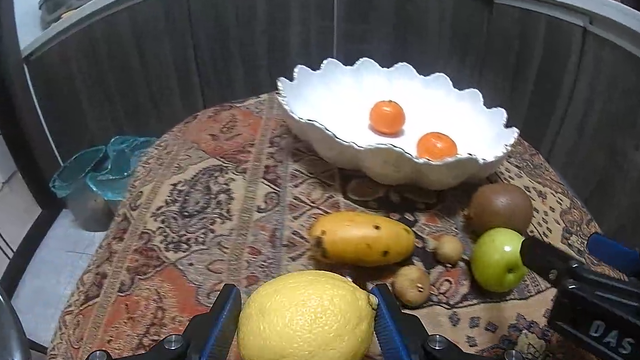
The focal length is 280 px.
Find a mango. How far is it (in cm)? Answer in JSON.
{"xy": [361, 238], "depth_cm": 16.5}
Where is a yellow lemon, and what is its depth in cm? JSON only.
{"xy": [305, 328], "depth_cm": 9.1}
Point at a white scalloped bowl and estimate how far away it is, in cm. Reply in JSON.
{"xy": [397, 172], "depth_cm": 20.5}
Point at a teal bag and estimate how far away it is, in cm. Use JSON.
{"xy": [98, 174], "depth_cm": 72.8}
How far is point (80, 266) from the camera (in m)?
0.769
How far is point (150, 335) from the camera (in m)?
0.149
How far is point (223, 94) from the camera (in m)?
0.741
